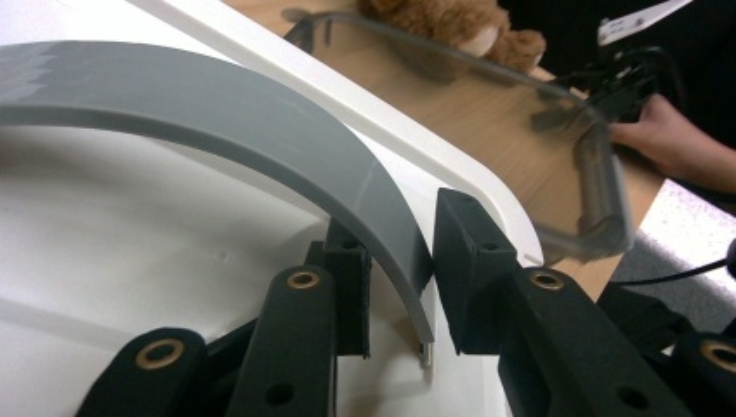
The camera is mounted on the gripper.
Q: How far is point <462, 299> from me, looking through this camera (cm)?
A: About 8.3 cm
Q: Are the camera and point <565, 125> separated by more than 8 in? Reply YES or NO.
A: YES
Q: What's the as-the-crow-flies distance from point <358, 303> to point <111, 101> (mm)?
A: About 59 mm
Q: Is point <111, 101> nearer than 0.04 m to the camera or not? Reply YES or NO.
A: NO
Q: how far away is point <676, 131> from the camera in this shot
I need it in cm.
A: About 41.3 cm
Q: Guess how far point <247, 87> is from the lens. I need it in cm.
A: About 8.1 cm
